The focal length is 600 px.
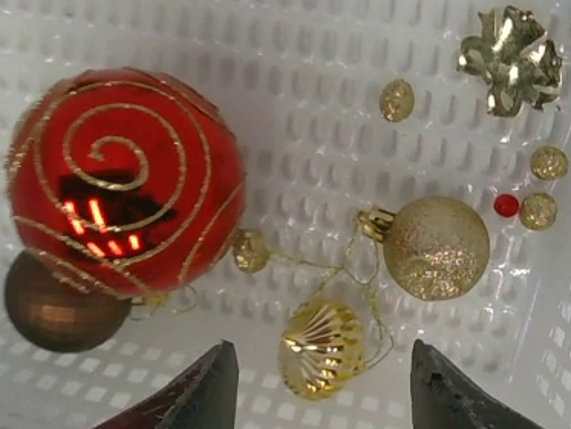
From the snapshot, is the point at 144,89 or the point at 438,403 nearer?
the point at 438,403

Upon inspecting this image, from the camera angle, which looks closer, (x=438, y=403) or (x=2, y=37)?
(x=438, y=403)

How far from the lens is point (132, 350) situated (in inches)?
10.29

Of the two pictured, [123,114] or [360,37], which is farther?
[360,37]

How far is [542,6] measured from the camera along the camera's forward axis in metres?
0.207

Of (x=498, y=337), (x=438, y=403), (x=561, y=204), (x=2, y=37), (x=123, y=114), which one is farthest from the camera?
(x=2, y=37)

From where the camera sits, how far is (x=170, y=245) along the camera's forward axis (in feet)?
0.633

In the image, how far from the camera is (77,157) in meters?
0.187

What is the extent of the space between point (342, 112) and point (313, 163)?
2.3cm

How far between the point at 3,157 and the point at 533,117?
0.215m

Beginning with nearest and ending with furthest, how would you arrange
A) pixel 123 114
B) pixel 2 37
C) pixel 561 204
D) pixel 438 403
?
pixel 438 403, pixel 123 114, pixel 561 204, pixel 2 37

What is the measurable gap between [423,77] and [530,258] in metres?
0.079

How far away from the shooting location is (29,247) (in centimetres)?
20.3

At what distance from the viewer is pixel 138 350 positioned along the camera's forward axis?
0.262 metres

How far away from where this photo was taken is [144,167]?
188 millimetres

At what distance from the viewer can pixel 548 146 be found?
210 mm

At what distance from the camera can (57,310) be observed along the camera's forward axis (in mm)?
226

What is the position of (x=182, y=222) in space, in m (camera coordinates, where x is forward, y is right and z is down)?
(0.192, -0.032, 0.003)

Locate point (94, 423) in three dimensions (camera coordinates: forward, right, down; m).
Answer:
(0.220, -0.070, 0.077)

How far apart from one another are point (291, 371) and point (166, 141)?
0.317ft

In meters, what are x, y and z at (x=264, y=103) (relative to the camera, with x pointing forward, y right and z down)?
(0.238, -0.008, -0.042)

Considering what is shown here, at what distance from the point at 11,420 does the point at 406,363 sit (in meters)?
0.154
